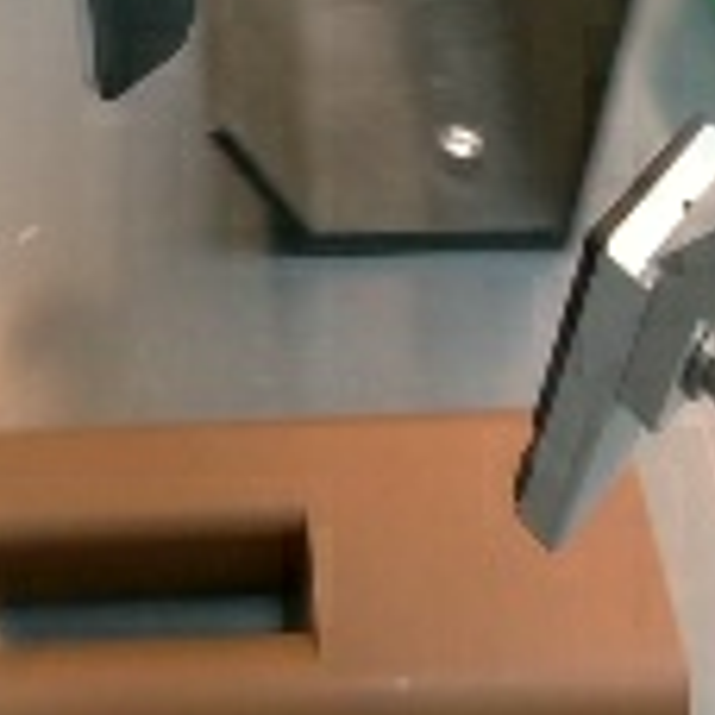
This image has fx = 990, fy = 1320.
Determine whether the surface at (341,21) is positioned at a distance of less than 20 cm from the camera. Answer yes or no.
no
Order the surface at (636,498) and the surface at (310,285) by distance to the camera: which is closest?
the surface at (636,498)
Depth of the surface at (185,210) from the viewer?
29.0 cm
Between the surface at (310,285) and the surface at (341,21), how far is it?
8.5 cm
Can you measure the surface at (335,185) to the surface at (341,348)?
4.2 cm
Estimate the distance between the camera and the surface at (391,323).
27.5 cm
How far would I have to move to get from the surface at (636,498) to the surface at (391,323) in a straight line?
8.0 cm
